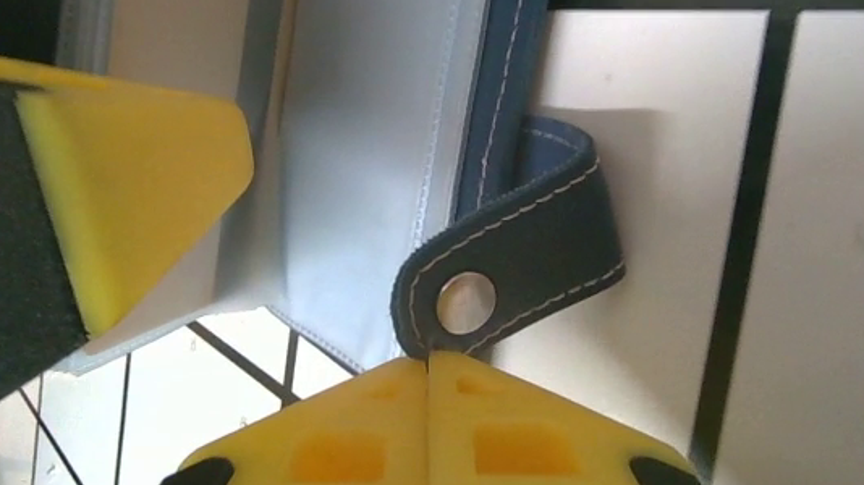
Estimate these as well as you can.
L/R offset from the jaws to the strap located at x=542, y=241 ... 1.7 centimeters right
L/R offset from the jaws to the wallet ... 1.2 centimeters left
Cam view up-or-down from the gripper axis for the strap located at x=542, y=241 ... up
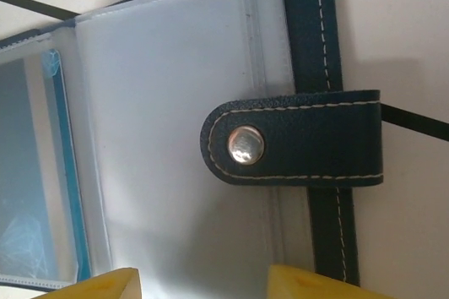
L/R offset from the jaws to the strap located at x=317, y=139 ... 2.5 centimeters right
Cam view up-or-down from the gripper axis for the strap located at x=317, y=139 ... up
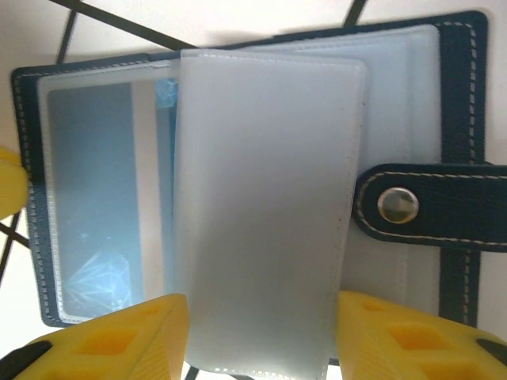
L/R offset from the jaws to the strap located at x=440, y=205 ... 4.5 centimeters right
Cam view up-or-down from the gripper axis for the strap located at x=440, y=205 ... up
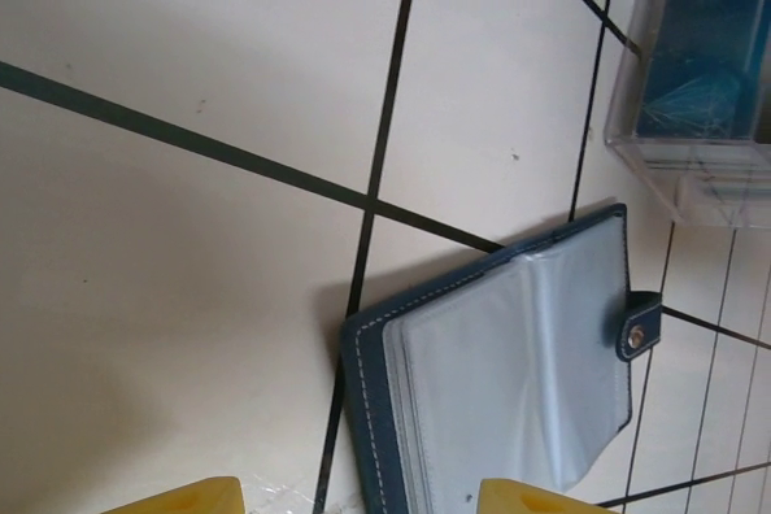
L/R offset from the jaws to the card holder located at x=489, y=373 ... 4.1 centimeters right
